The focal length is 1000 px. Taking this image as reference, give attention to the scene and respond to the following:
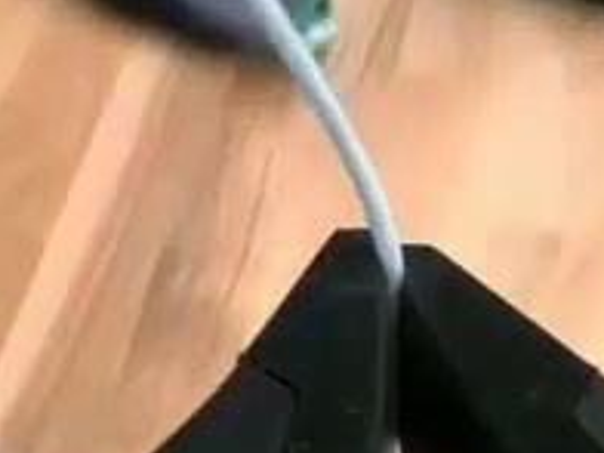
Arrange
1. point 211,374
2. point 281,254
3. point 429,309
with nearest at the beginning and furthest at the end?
1. point 429,309
2. point 211,374
3. point 281,254

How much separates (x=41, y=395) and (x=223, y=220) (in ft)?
0.351

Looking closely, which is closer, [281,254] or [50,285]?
[50,285]

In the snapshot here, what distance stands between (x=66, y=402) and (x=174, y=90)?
0.518 ft

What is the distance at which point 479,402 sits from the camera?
0.239 feet

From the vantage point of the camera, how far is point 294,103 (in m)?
0.476

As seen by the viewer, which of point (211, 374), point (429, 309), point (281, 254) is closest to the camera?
point (429, 309)

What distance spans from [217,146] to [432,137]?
0.109 metres

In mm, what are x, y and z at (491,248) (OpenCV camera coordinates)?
(86, 9, 460)

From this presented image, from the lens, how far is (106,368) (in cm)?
38.3

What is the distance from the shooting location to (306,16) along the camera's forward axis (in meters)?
0.465

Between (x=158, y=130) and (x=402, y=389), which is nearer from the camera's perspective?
(x=402, y=389)

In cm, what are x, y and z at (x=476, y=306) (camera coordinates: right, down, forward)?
(1.5, 0.7, 8.8)

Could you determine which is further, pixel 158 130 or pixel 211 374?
pixel 158 130

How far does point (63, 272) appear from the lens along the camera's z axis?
1.309 feet

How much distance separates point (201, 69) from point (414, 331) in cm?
39.8

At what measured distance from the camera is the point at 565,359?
7.9cm

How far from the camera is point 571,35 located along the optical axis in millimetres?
555

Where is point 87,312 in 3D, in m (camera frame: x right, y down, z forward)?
(-0.083, 0.033, 0.393)

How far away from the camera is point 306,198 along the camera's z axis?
1.472ft

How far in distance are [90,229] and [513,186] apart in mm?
202

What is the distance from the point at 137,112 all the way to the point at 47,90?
0.134ft

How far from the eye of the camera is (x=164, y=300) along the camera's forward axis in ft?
1.325
